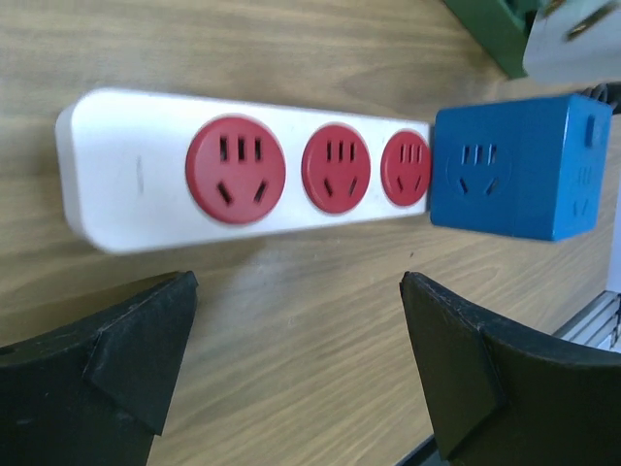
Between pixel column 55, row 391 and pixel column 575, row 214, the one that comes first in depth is pixel column 55, row 391.
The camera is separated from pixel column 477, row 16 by 23.2 cm.
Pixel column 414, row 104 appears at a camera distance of 22.6 cm.
